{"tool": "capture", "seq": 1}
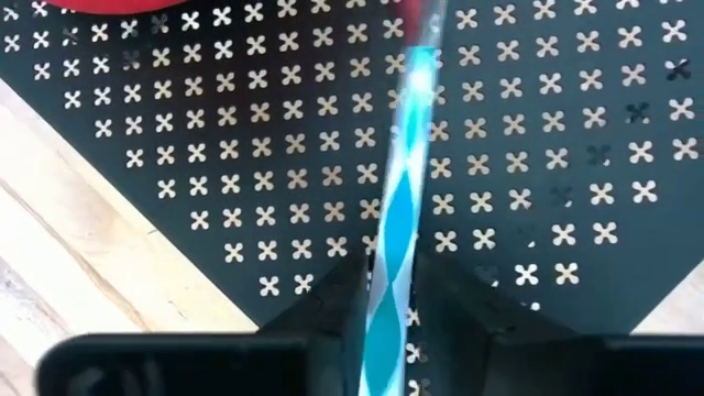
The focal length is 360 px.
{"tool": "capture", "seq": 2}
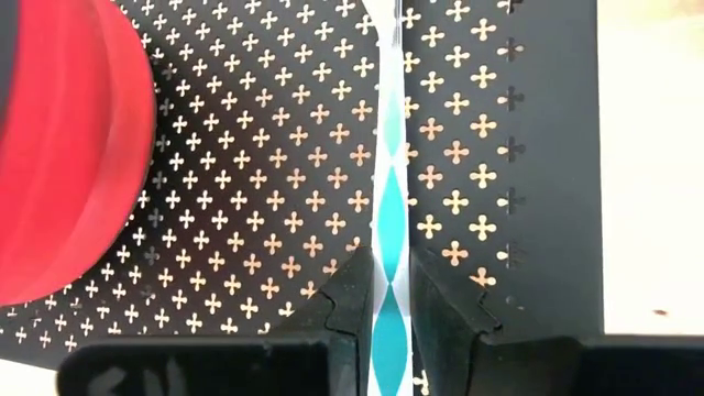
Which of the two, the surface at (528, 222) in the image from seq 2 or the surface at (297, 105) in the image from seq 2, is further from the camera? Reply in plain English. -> It would be the surface at (297, 105) in the image from seq 2.
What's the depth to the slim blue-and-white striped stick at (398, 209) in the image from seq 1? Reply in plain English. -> It's about 9 cm away.
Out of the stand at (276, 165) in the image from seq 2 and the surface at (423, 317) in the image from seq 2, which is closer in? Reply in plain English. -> The surface at (423, 317) in the image from seq 2 is in front.
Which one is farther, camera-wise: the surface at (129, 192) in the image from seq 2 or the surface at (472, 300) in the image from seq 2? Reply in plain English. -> That would be the surface at (129, 192) in the image from seq 2.
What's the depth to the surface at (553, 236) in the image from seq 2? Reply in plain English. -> 11 cm or so.
